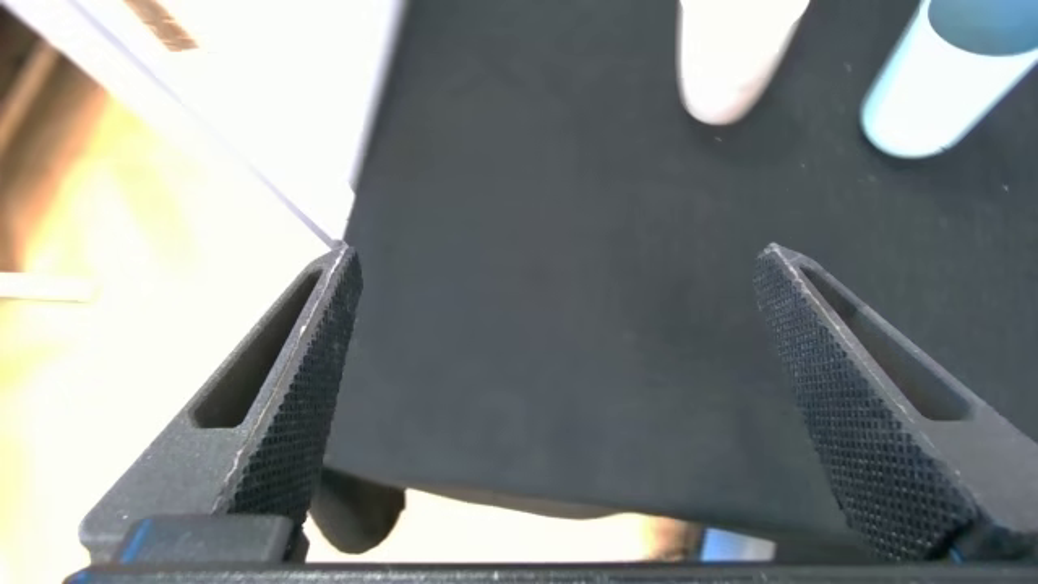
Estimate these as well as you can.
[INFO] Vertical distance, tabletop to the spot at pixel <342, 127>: 3.5 centimeters
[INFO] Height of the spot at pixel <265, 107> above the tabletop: 11.8 centimeters
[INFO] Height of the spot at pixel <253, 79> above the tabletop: 13.7 centimeters
